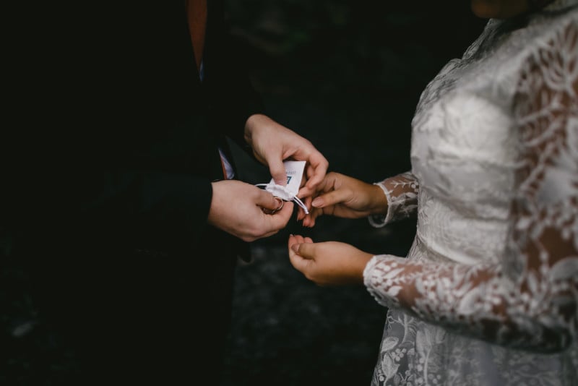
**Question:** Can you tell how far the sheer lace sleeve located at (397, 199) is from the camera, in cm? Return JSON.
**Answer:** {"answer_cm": 87.5}

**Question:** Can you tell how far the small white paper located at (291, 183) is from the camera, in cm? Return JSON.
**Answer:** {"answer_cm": 79.1}

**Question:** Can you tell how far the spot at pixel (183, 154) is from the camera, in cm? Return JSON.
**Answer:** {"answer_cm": 73.3}

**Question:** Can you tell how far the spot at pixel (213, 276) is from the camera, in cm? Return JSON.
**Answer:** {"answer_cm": 87.4}

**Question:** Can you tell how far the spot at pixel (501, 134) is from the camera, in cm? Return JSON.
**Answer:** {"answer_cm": 60.7}

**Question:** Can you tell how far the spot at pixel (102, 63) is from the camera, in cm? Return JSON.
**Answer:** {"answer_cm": 65.3}

